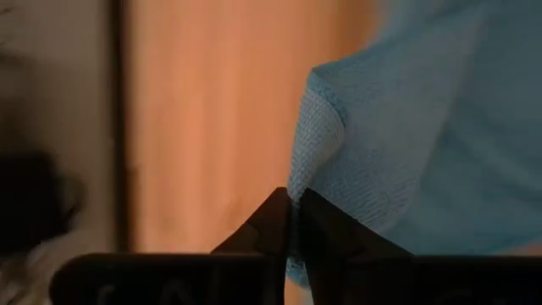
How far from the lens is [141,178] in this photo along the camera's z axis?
13.21 inches

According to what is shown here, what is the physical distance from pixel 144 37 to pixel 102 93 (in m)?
0.095

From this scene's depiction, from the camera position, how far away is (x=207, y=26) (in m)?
0.273

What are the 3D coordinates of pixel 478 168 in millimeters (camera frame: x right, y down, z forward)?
(144, 9, 189)

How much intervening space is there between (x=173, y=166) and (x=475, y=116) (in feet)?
0.935

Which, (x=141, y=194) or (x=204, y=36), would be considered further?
(x=141, y=194)

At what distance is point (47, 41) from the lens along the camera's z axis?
0.373 meters

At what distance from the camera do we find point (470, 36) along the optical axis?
17.9cm

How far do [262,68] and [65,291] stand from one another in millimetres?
240

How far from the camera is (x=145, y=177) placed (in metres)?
0.333

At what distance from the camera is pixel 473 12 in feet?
0.580

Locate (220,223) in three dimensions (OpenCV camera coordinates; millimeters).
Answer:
(-56, 73, 295)

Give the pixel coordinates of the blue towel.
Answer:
[398,127]

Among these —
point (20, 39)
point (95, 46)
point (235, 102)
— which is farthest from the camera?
point (20, 39)

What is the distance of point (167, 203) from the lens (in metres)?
0.323

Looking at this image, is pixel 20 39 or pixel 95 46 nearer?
pixel 95 46

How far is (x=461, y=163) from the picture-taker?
0.192m

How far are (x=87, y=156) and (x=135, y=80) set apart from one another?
5.17 inches
